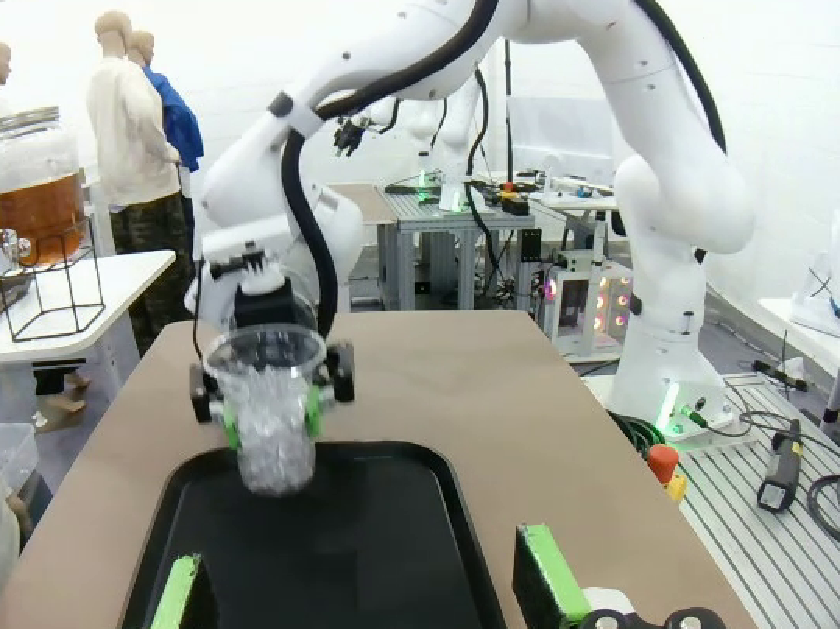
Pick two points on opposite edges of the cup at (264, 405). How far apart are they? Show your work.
Actual size: about 13.0 cm
Endpoints: (264, 326), (264, 494)
Size in pixels = 494 - 326 = 168 px
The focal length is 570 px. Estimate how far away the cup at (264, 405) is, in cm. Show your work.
Depth = focal length * actual size / size in pixels = 570 * 13.0 / 168 = 44.1 cm
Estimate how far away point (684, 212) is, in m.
0.58
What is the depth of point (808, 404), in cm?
204.0
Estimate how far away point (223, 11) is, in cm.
308.2
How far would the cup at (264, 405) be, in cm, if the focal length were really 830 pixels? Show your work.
Depth = focal length * actual size / size in pixels = 830 * 13.0 / 168 = 64.2 cm
